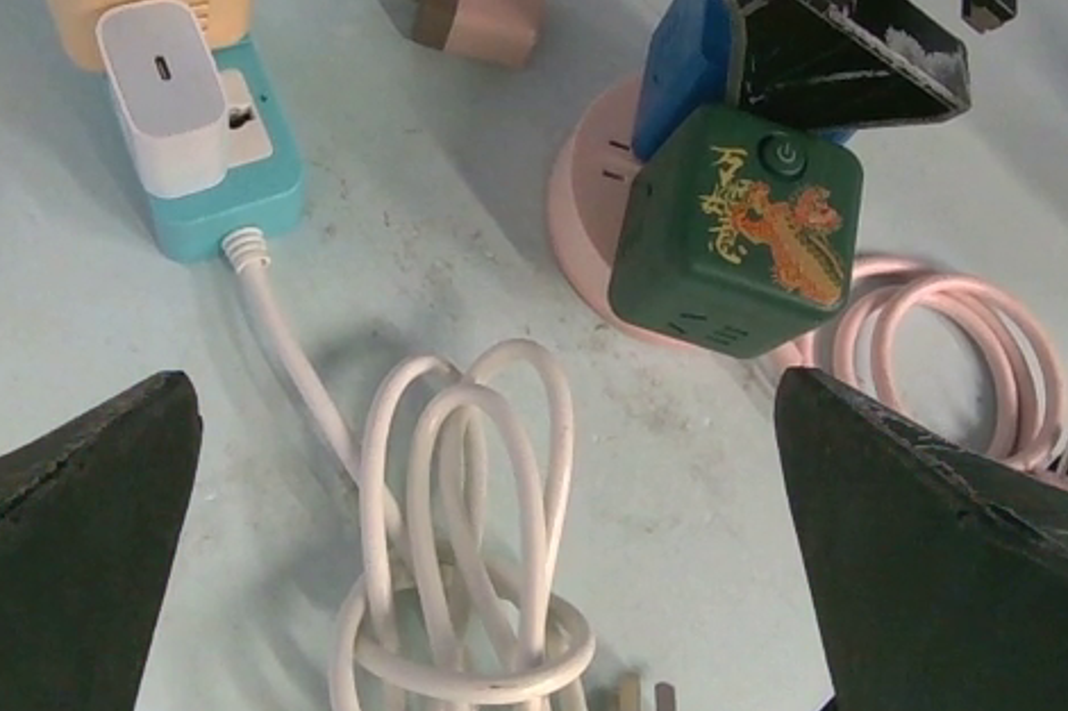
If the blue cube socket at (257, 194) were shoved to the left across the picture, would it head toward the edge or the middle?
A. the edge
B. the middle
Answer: A
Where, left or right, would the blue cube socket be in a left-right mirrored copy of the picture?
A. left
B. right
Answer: B
